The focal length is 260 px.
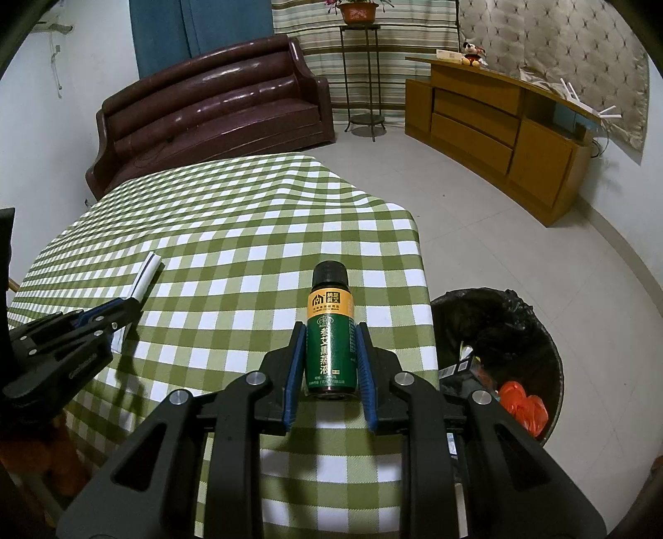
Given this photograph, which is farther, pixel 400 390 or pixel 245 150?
pixel 245 150

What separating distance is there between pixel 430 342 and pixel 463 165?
1.617 meters

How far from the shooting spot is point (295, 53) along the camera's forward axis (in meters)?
1.506

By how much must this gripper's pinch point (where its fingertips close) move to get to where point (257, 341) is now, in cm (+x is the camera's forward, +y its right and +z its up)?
(1.2, -4.5, -0.6)

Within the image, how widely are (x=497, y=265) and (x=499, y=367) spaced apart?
75.3cm

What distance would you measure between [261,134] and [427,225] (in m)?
1.182

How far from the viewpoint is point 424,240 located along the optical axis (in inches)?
38.98

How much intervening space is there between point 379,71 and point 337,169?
1.000m

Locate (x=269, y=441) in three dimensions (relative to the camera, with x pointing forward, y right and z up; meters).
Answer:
(0.102, -0.030, -0.084)

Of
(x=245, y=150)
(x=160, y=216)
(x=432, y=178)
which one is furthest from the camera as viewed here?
(x=245, y=150)

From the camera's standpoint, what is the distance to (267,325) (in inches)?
5.78

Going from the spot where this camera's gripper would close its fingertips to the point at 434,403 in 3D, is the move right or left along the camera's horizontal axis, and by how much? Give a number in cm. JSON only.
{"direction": "right", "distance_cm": 2.9}

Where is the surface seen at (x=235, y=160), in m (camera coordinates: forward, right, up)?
(0.370, -0.158, 0.176)

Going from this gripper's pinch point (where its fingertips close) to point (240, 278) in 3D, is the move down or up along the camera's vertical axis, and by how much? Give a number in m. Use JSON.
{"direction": "up", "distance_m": 0.030}

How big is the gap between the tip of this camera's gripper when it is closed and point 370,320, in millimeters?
24

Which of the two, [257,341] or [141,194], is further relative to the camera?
[141,194]

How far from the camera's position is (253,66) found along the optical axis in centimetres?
149.0

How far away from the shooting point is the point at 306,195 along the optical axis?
0.268m

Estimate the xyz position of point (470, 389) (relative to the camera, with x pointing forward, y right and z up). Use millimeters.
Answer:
(229, 151, -132)

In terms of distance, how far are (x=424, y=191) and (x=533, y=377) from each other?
116.3cm

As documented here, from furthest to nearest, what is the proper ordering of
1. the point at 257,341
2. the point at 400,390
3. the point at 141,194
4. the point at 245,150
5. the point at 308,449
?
the point at 245,150 → the point at 141,194 → the point at 257,341 → the point at 308,449 → the point at 400,390

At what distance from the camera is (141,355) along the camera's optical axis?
0.450 feet

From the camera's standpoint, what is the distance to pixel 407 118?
5.403 ft

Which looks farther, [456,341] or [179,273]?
[456,341]

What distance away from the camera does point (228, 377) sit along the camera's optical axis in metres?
0.128

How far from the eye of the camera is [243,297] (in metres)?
0.162

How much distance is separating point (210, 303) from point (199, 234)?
0.272ft
